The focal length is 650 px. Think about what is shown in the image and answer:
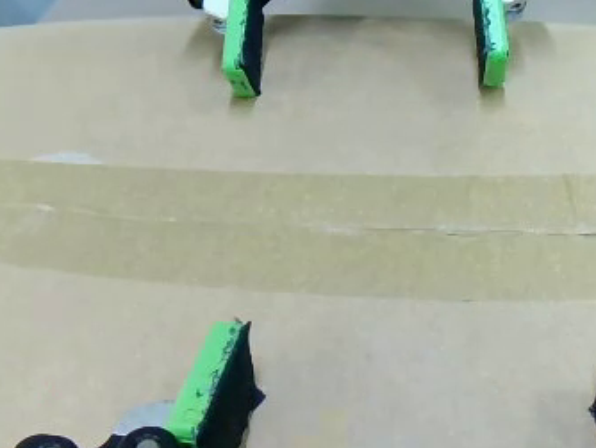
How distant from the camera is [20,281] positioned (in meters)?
0.190

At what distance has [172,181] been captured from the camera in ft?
0.698

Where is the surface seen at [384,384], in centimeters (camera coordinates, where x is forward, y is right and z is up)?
(15.4, 2.1, -3.9)

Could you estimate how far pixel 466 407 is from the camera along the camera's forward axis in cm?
14.7

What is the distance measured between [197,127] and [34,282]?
0.264 feet

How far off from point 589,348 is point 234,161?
0.413 ft

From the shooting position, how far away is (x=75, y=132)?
0.236 metres

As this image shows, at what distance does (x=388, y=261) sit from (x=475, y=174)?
0.146 ft

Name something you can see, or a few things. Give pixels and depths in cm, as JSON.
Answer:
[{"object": "cardboard", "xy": [343, 161], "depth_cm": 21.0}]

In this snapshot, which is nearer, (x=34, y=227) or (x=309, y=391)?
(x=309, y=391)

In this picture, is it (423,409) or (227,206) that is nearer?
(423,409)

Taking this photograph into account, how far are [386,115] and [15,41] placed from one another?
0.627ft

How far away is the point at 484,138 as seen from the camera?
0.209m

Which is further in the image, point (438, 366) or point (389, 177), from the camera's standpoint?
point (389, 177)

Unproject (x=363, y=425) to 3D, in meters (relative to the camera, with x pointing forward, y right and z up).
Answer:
(0.147, 0.015, -0.048)

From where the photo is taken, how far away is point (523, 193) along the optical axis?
0.190 metres

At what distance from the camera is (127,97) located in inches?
9.72

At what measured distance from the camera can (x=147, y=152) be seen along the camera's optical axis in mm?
224
